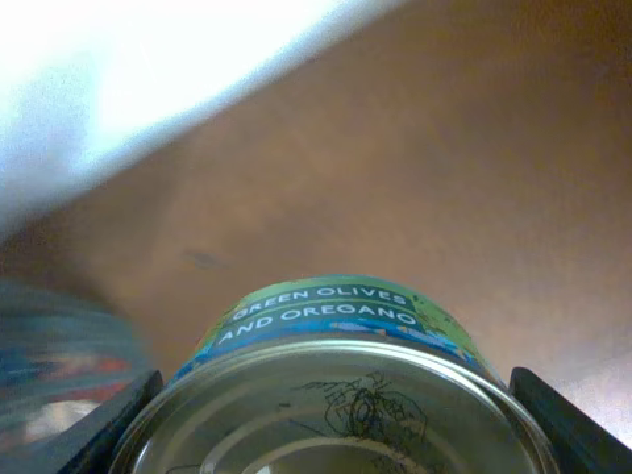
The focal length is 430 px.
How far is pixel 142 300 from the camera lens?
444 millimetres

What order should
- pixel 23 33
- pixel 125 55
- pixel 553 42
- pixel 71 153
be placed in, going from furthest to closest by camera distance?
pixel 71 153, pixel 553 42, pixel 125 55, pixel 23 33

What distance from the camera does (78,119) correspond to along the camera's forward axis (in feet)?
1.338

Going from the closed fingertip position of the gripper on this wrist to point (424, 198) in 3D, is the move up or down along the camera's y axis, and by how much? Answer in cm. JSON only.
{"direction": "up", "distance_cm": 7.2}

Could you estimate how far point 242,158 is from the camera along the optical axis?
44.8 centimetres

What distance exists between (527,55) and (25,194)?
1.750 ft

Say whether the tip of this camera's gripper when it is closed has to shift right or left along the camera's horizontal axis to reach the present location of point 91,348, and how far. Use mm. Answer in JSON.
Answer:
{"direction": "left", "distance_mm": 199}

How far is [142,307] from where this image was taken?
44.3 centimetres

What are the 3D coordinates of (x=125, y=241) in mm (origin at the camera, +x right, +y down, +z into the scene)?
(-199, 5, 459)

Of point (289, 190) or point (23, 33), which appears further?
point (289, 190)

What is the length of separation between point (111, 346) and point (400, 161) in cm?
32.2

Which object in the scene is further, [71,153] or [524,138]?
[71,153]

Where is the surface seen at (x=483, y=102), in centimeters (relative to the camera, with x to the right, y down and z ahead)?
(16.4, -13.2, 40.7)

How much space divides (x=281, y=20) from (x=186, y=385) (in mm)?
424

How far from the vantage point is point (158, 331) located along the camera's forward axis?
435mm

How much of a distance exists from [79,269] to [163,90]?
209 millimetres

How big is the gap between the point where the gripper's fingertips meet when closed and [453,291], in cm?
31.4

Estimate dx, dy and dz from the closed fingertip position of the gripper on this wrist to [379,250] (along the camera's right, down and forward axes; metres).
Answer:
(0.056, -0.021, 0.309)

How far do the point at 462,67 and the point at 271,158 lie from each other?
0.212 meters

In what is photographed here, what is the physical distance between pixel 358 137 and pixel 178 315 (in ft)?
0.830

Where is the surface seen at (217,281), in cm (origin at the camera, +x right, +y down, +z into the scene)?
(-9.7, 4.4, 43.1)

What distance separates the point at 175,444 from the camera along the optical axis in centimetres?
7.2

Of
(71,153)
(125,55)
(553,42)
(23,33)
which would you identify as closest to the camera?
(23,33)

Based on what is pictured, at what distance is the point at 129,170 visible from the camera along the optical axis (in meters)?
0.472

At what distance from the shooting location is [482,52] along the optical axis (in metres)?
0.416

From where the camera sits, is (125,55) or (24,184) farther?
(24,184)

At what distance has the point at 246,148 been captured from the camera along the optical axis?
44.9 centimetres
